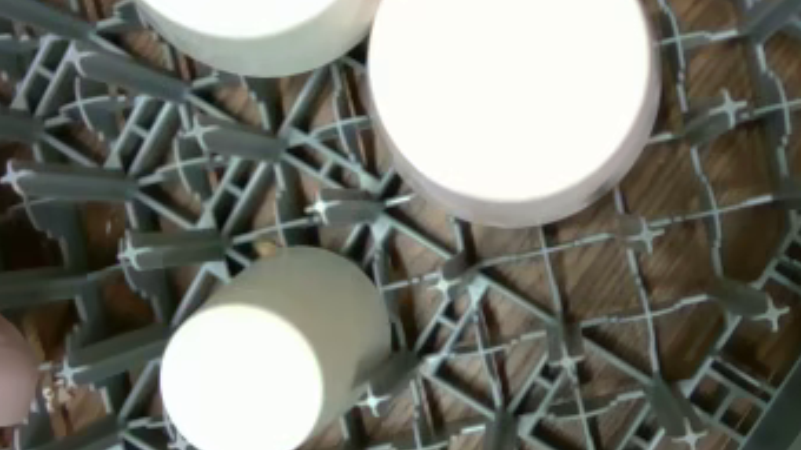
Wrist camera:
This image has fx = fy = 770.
The white cup at (274, 352) width?
6.0 centimeters

